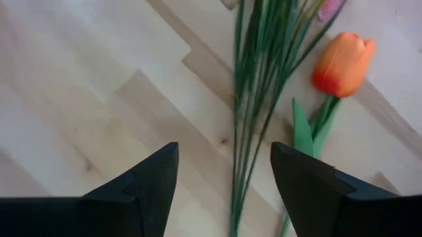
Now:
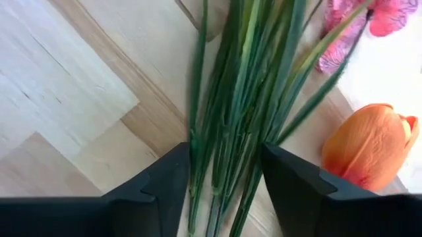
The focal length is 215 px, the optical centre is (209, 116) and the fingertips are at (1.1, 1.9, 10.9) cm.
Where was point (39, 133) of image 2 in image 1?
[140, 70]
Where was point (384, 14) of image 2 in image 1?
out of view
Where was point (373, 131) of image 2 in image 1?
[338, 51]
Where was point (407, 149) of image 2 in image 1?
[363, 59]
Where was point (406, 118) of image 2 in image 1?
[364, 39]
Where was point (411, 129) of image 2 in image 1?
[365, 45]
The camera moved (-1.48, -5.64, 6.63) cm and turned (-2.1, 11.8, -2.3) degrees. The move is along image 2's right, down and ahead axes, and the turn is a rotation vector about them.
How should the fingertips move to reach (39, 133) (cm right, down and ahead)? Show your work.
Same point in image 1: (140, 70)
Lens distortion: small
Corrected for the turn = (140, 70) rotated by (2.1, -11.8, 2.3) degrees = (88, 53)
Disparity in y = 53 - 133 = -80 px
Pixels from centre = 53 - 116 = -63 px
Depth = (focal length * move down - pixels from centre * move ahead) / disparity = (215 * (-5.64) - (-63) * 6.63) / (-80) = (-1212.6 - (-417.69)) / (-80) = -794.91 / (-80) = 9.9 cm
Right of the camera = (x - centre x) * depth / focal length = (39 - 209) * 9.9 / 215 = -7.8 cm
Down from the camera = (y - centre y) * depth / focal length = (133 - 116) * 9.9 / 215 = 0.8 cm
Offset = (right, down, depth) - fingertips = (-7.8, 0.8, 9.9) - (1.1, 1.9, 10.9) = (-8.9, -1.1, -1.0) cm
Would the fingertips close on that exact spot? no
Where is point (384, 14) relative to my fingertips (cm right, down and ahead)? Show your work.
Same point in image 1: out of view, so can't triangulate
Estimated depth ~ 11.9 cm
Right of the camera ~ 9.9 cm
Down from the camera ~ -5.7 cm
Offset = (right, down, depth) - fingertips = (9.9, -5.7, 11.9) - (1.1, 1.9, 10.9) = (8.8, -7.6, 1.0) cm
Would the fingertips close on that exact spot? no
